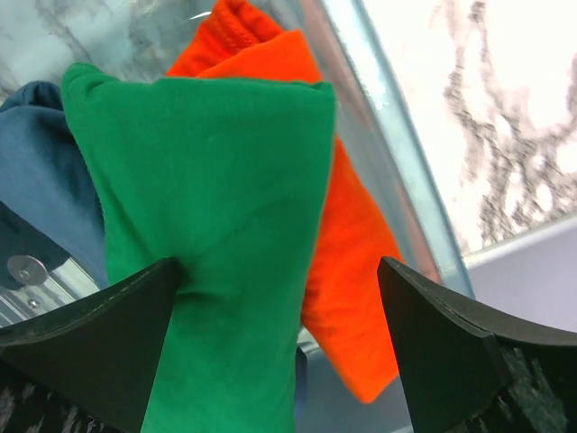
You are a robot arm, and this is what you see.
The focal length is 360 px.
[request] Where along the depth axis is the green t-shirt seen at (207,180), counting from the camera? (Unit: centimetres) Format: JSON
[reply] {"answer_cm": 13}
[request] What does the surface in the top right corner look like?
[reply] It is a whitish surface with brownish-grey marbled or blotchy markings.
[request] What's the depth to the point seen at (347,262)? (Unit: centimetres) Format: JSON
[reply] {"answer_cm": 20}
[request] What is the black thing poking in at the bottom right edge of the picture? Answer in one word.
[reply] Gripper
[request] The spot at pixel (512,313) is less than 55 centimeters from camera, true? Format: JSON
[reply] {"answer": true}
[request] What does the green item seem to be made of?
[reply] It seems to be made of soft fabric.
